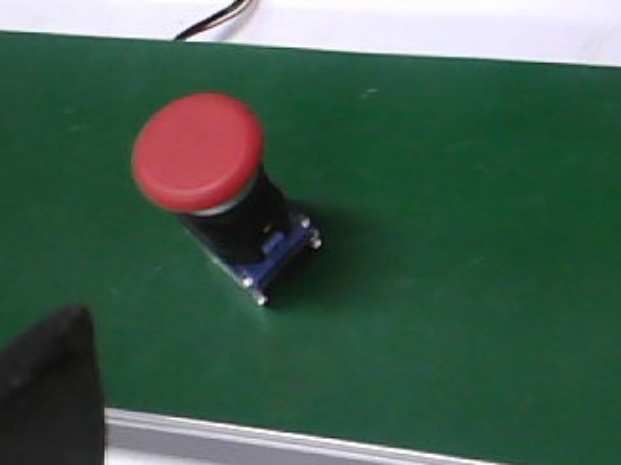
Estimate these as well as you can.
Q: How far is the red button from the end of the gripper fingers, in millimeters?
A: The fingertips are 145 mm from the red button.
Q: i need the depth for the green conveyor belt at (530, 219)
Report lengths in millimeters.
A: The green conveyor belt sits about 319 mm away.
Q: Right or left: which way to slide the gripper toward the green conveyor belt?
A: Confirmed: right.
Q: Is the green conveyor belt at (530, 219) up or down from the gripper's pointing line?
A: It's down.
